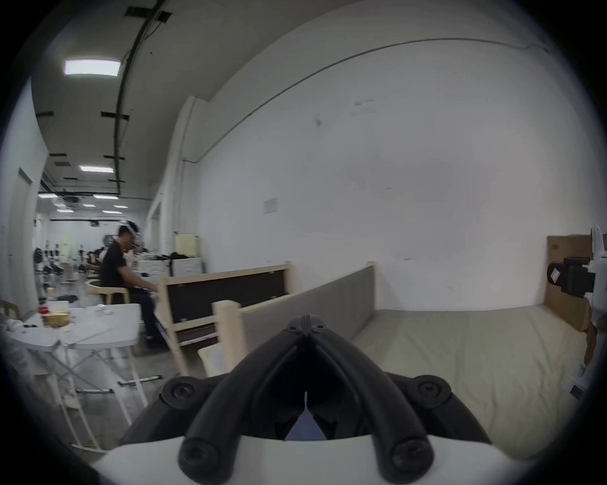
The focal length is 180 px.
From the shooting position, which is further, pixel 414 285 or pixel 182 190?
pixel 182 190

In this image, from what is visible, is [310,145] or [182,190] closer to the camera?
[310,145]

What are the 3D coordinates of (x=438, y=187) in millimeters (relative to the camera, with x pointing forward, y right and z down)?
(1015, 963, -399)

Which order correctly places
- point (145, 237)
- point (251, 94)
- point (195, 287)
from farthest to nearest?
1. point (145, 237)
2. point (251, 94)
3. point (195, 287)

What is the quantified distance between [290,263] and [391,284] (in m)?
0.999

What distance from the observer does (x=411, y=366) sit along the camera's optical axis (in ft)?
1.697

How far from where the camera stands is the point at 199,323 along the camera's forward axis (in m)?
1.027

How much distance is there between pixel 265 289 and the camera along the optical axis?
1575mm

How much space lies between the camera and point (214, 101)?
3.079 metres

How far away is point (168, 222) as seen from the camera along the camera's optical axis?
3.165 meters

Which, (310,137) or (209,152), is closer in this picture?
(310,137)

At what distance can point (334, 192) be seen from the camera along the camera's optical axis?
1.522 m

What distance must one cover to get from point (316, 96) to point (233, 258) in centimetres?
239.4

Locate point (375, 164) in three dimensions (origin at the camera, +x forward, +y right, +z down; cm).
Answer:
(129.4, 57.6, -63.7)

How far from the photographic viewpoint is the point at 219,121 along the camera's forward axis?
277.1 cm

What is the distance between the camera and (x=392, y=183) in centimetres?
122.3

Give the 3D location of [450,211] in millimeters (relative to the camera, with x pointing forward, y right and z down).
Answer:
(973, 1023, -221)

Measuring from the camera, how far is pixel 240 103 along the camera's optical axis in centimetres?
237.5

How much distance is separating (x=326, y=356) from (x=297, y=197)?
176.2 cm

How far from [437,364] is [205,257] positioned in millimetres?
3601

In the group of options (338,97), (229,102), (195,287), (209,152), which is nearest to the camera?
(195,287)

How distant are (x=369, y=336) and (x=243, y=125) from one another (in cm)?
307.1

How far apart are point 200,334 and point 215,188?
2525 millimetres
